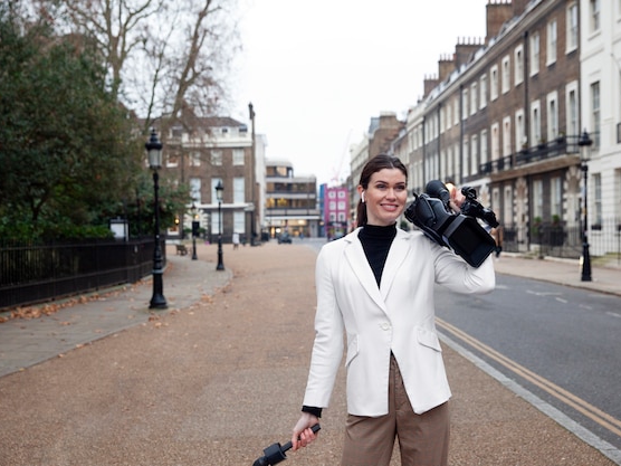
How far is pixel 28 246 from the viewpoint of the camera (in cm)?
1340

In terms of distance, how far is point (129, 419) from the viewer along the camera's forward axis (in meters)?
5.31

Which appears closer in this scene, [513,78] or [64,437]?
[64,437]

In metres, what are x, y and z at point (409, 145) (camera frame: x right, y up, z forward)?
(10.52, 9.27, 66.03)

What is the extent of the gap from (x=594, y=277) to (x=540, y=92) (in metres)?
17.1

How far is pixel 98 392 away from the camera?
20.6 feet

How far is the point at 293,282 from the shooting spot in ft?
65.1

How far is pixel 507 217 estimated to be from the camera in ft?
124

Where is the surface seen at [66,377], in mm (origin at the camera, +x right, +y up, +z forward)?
(-2729, -1611, 6970)

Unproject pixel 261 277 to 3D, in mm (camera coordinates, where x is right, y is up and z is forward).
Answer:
(-1746, -1606, 22345)

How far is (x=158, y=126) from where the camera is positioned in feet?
90.6

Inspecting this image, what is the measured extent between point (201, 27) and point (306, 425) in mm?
27128

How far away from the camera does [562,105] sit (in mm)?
30421

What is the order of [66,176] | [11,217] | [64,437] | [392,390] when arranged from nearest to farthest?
[392,390], [64,437], [66,176], [11,217]

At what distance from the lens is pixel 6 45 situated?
1276 centimetres

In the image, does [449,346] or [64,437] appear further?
[449,346]

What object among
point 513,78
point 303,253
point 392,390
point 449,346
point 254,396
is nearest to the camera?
point 392,390

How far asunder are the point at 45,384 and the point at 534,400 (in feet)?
16.2

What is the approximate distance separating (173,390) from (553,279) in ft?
48.8

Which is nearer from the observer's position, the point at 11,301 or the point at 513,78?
the point at 11,301

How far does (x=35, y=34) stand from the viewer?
1381cm

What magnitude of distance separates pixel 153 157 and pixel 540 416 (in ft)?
35.8

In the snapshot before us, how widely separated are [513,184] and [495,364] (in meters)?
31.4
